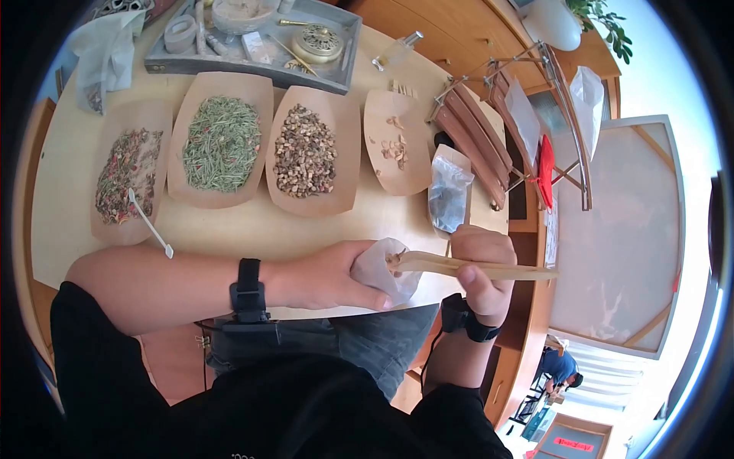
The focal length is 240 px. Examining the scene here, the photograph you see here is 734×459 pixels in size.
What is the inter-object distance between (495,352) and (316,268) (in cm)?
92.9

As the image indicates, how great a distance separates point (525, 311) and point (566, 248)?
1.521 ft

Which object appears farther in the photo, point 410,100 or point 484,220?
point 484,220

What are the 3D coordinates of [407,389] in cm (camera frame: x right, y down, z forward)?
(9.6, 40.2, 48.7)

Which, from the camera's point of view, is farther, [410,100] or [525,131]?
[410,100]

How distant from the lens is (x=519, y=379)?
2.318 feet

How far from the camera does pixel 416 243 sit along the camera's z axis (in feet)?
1.32

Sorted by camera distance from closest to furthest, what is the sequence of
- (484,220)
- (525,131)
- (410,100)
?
(525,131), (410,100), (484,220)

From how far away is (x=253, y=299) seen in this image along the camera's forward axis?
0.20 meters

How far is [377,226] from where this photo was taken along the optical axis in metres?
0.35

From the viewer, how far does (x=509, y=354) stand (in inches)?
28.59

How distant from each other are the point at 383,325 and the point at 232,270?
44.7 centimetres

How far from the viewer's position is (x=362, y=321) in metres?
0.55

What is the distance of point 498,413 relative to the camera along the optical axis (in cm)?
69.9

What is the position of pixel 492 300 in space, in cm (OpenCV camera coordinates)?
(12.1, 7.0, 20.2)

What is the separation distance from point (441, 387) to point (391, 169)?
1.285ft

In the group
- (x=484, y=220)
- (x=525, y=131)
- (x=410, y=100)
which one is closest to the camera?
(x=525, y=131)

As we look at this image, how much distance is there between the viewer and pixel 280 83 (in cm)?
25.2

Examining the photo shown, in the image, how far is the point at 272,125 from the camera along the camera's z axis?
24.3 centimetres

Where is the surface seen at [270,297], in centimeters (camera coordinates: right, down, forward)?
(-10.0, 6.8, 21.5)

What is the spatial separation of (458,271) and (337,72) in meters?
0.33

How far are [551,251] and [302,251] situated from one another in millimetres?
924
